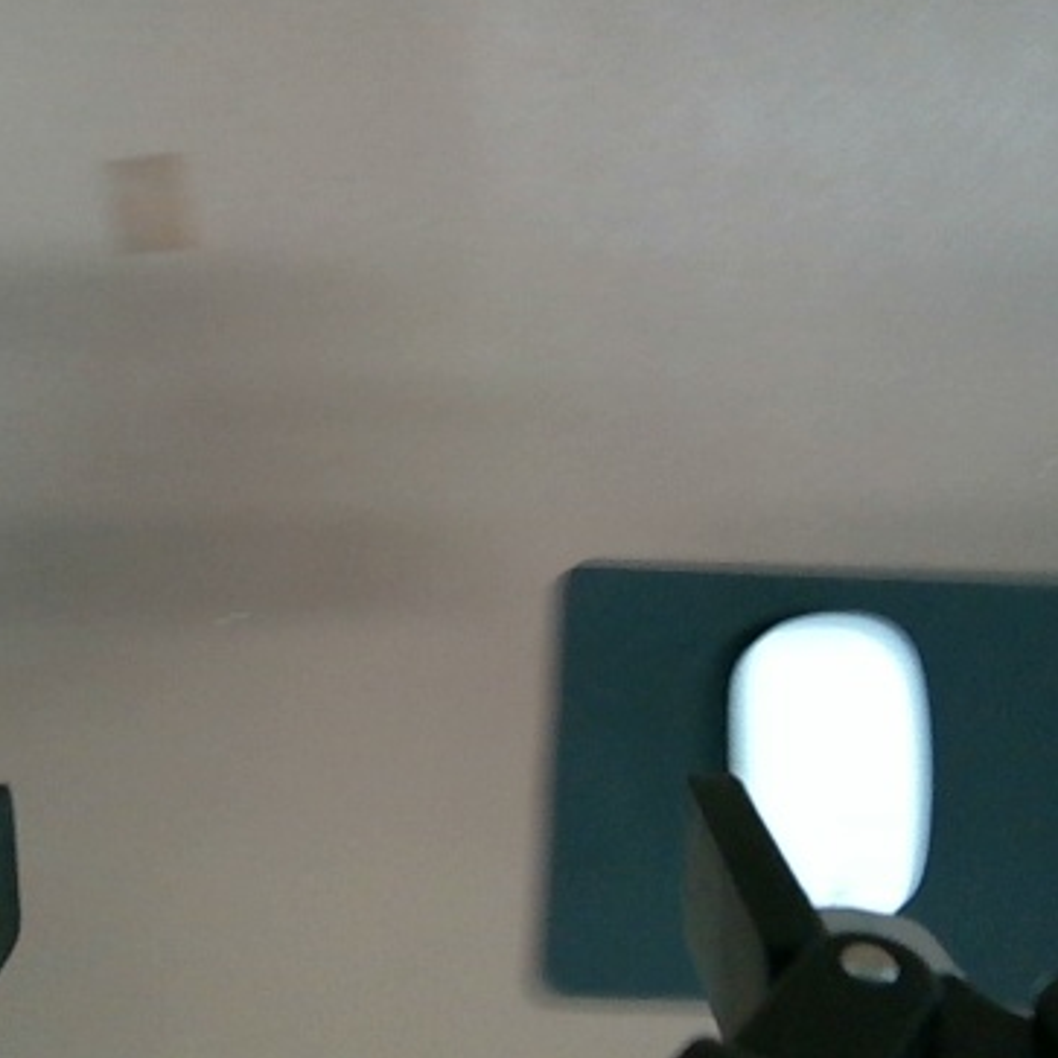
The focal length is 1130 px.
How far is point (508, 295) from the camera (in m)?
0.357
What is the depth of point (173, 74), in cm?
34.6
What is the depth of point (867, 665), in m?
0.364
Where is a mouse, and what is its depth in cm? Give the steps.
Location: (829, 756)
Edge pixels: (730, 762), (931, 762)
Size in pixels = 931 - 730 = 201 px
Physical size ≈ 6.5 cm
Distance = focal length * physical size / size in pixels = 1130 * 6.5 / 201 = 36.5 cm
